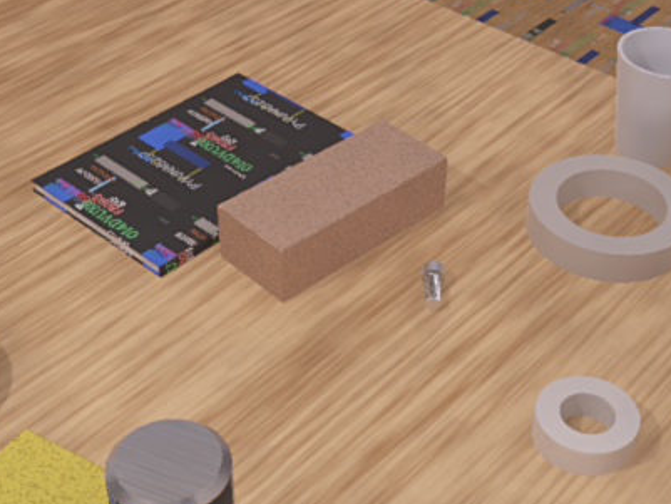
Q1. Length of the straight line joining the spot at pixel 537,228 and the bolt @ 432,282, in centimetres? Leave out the unit.
A1. 8.9

Q2. How far does the camera sit from the spot at pixel 537,228, in centimetres? Leave out the unit.
A2. 83.3

Q3. Depth to the bolt @ 432,282, please. Use centimetres. Leave out the unit.
A3. 79.7

Q4. From this vantage point, how far off is the spot at pixel 394,374, in centimetres? Leave out the unit.
A4. 75.1

Q5. Report the depth value at the spot at pixel 658,220. Use centimetres. Leave out the unit.
A5. 86.4

Q6. Find the depth of the spot at pixel 650,198. Use centimetres. Leave out the unit.
A6. 86.8

